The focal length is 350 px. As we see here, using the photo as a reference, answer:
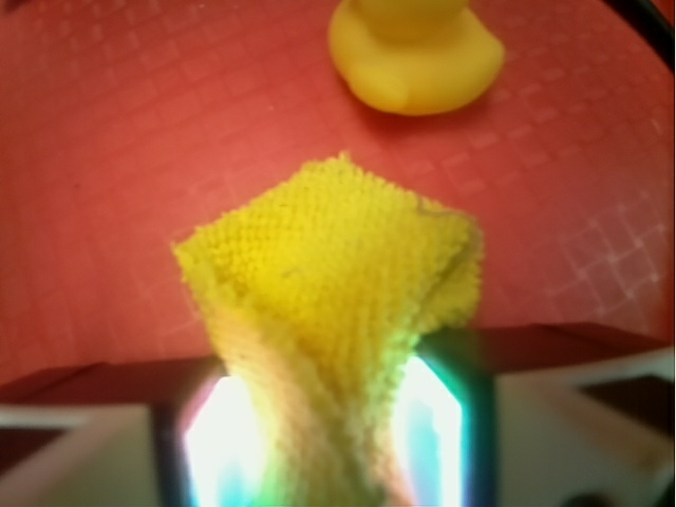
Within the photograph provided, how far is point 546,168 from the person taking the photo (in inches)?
2.90

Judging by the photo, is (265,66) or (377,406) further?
(265,66)

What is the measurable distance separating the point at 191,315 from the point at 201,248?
0.048ft

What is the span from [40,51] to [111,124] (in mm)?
36

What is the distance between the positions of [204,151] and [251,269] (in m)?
0.03

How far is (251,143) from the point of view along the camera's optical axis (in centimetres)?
7.7

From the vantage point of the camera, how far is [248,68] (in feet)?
0.26

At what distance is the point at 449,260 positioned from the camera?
6.1 centimetres

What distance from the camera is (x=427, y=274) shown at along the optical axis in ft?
0.20

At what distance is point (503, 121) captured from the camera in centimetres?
7.6

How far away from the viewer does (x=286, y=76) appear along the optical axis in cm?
7.9

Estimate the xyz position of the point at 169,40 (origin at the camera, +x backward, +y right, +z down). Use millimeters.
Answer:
(-83, -38, -54)

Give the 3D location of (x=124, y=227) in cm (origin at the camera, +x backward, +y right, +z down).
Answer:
(-7.4, -4.3, -0.7)

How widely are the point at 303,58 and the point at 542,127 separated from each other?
57 millimetres

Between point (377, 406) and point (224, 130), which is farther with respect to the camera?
point (224, 130)

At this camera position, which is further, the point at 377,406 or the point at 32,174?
the point at 32,174

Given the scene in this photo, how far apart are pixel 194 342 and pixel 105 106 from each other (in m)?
0.06

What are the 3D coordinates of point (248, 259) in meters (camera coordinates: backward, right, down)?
(-0.063, -0.013, 0.000)

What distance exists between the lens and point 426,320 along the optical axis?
60 mm

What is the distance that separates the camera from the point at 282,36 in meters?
0.08

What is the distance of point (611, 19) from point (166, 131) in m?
0.12
